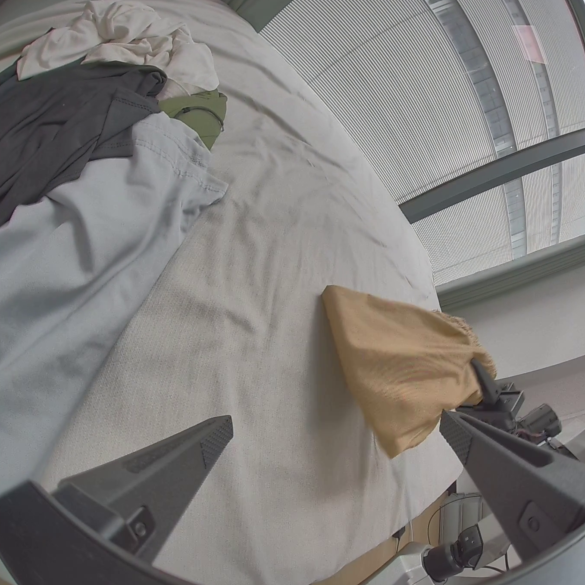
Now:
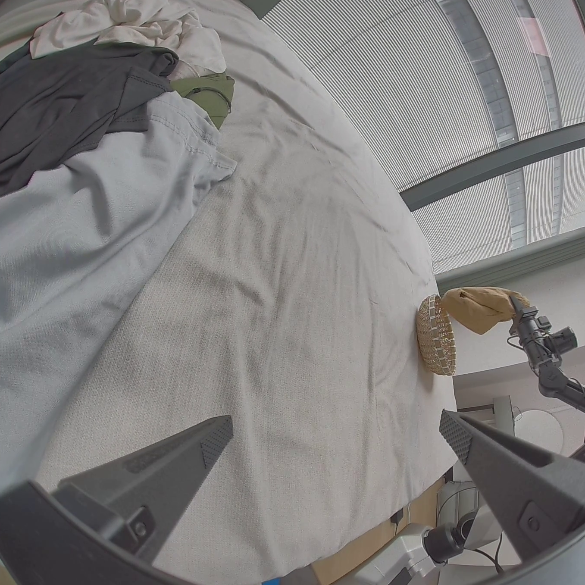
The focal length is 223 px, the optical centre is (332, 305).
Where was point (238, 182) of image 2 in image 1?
[229, 205]
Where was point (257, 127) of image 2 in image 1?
[251, 145]
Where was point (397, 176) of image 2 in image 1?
[397, 188]
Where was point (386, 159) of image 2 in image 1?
[384, 172]
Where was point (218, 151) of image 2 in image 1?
[208, 173]
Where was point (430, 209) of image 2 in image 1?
[430, 220]
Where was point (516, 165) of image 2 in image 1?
[515, 174]
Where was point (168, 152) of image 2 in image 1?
[154, 178]
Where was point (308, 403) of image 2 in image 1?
[302, 431]
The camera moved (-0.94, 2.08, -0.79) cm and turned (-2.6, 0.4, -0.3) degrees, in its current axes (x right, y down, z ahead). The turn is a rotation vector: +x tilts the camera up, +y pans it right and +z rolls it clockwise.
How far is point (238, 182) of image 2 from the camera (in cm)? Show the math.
Same point in image 1: (229, 205)
Lens distortion: too large to triangulate
Depth by eye ≈ 25.6 cm
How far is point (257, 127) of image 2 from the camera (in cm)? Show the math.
Same point in image 1: (251, 145)
Lens distortion: too large to triangulate
Depth by eye ≈ 31.1 cm
